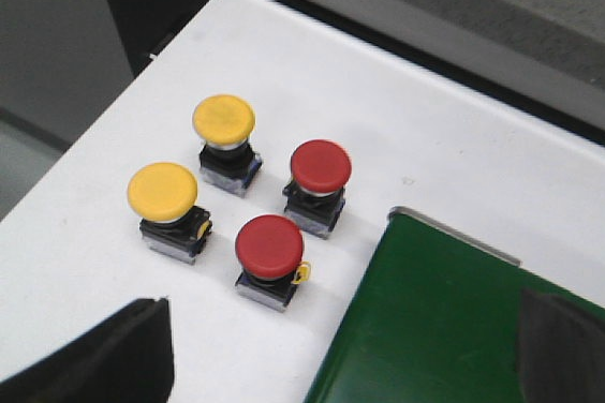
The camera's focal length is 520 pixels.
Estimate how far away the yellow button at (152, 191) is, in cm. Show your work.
Physical size ≈ 3.7 cm
Edges: (128, 191), (196, 191)
Size in the image = 196 − 128 = 68 px
Depth = focal length × physical size ÷ size in the image = 520 × 3.7 ÷ 68 = 28.3 cm
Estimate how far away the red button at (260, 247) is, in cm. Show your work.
Physical size ≈ 3.7 cm
Edges: (235, 247), (303, 247)
Size in the image = 303 − 235 = 68 px
Depth = focal length × physical size ÷ size in the image = 520 × 3.7 ÷ 68 = 28.3 cm
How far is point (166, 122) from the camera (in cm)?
40.6
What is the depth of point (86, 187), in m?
0.373
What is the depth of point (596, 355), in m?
0.084
